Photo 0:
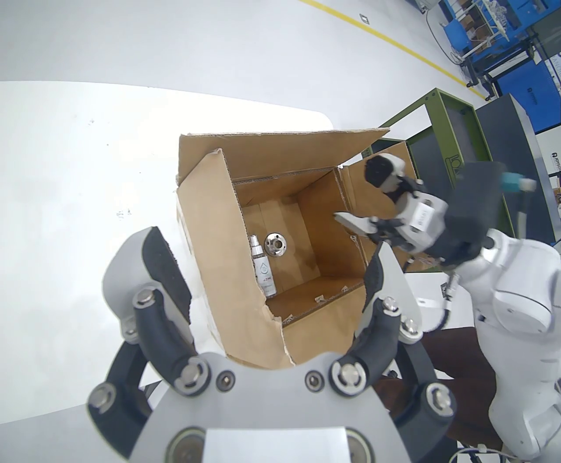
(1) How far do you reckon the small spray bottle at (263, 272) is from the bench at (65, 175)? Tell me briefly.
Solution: Around 414 millimeters, point to point.
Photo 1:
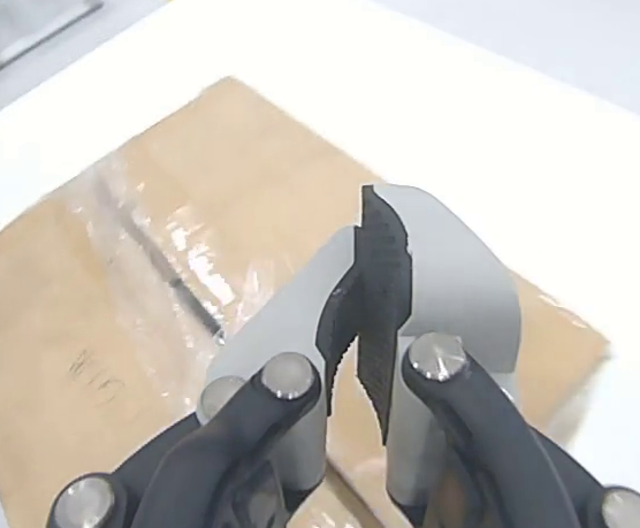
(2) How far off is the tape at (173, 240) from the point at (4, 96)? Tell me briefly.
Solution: Around 1989 millimeters.
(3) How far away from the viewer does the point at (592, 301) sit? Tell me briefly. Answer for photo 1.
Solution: It's about 403 millimeters away.
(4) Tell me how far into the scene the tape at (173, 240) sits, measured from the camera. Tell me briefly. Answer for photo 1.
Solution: Maybe 321 millimeters.
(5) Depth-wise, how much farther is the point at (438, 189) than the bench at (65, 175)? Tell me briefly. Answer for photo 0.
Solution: The point at (438, 189) is 713 millimeters farther back.
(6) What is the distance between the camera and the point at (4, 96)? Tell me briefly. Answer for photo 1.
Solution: It's 1938 millimeters away.
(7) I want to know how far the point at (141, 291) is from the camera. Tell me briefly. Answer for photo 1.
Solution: 306 millimeters, roughly.
